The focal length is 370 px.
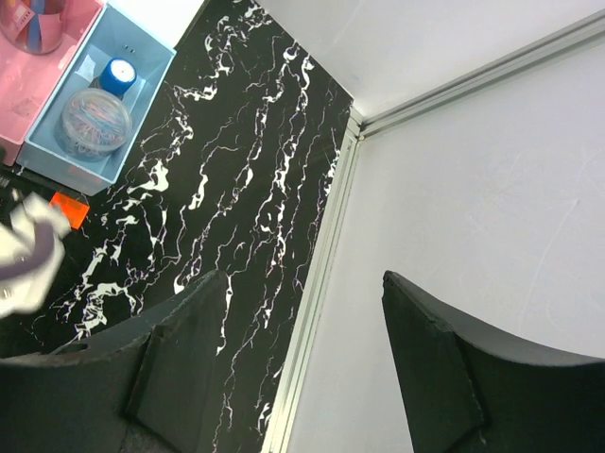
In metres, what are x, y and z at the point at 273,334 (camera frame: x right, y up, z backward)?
(-0.045, -0.145, -0.517)

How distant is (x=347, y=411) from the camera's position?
510mm

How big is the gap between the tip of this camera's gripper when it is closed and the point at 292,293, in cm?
40.8

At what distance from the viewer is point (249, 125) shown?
1.786 feet

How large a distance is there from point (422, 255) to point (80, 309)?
435mm

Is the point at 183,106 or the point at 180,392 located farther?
the point at 183,106

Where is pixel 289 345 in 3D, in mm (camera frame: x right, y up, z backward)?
(-24, -166, -533)

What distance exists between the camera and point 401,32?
57.9 centimetres

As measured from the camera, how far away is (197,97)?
1.617 feet

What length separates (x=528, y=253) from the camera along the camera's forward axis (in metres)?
0.43

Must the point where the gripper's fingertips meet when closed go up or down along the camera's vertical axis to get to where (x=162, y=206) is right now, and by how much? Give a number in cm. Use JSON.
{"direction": "up", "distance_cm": 4.8}

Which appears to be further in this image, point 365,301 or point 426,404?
point 365,301

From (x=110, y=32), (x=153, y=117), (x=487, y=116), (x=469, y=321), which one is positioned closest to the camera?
(x=469, y=321)

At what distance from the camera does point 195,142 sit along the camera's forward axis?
0.48 metres

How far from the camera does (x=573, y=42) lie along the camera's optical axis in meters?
0.50

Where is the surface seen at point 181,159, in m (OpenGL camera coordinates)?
(-0.158, 0.090, -0.465)

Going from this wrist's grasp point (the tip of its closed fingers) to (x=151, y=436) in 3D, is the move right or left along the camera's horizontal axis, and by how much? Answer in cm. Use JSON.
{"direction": "left", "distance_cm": 3.2}

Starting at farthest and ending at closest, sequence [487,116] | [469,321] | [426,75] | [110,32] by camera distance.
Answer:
1. [426,75]
2. [487,116]
3. [110,32]
4. [469,321]

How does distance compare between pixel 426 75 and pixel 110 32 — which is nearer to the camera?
pixel 110 32

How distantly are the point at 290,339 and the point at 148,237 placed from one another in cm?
24.4

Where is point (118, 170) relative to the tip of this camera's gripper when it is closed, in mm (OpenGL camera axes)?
(-174, 76, -196)

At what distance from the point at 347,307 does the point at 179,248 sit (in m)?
0.28

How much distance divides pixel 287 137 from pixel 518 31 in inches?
14.52

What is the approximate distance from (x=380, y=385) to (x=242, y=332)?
19.8 cm

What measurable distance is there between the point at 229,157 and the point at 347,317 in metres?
0.30

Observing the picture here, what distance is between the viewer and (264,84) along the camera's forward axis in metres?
0.57

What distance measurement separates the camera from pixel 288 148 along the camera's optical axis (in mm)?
590
